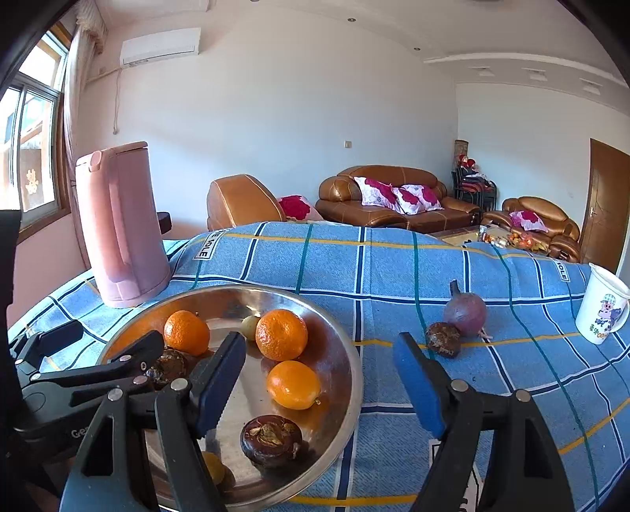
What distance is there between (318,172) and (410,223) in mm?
1157

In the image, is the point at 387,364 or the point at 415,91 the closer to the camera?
the point at 387,364

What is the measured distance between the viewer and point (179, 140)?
5.718 ft

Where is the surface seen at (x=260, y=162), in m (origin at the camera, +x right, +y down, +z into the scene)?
(-0.583, -1.103, 2.221)

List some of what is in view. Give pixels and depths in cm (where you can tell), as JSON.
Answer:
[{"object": "white printed cup", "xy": [603, 307]}, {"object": "purple onion", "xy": [465, 309], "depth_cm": 21.6}, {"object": "tall pink kettle", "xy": [118, 225], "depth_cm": 22.7}, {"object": "round steel bowl", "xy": [347, 355], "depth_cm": 17.9}]

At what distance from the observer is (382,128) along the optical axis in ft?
8.89

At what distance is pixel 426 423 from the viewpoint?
0.07 m

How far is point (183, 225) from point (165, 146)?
0.82 meters

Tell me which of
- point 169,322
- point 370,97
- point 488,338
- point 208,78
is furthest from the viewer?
point 370,97

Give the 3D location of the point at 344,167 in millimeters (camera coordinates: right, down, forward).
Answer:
(321, -1230, 2689)

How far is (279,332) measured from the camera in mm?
201

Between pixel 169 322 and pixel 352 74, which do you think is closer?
pixel 169 322

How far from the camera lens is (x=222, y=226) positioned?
1.33m

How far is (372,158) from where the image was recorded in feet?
9.21

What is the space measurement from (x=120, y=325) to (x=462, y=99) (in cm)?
520.3

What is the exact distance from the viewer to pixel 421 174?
3.01 meters

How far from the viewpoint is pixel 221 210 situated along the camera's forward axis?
4.095 feet

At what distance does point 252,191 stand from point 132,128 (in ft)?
5.33
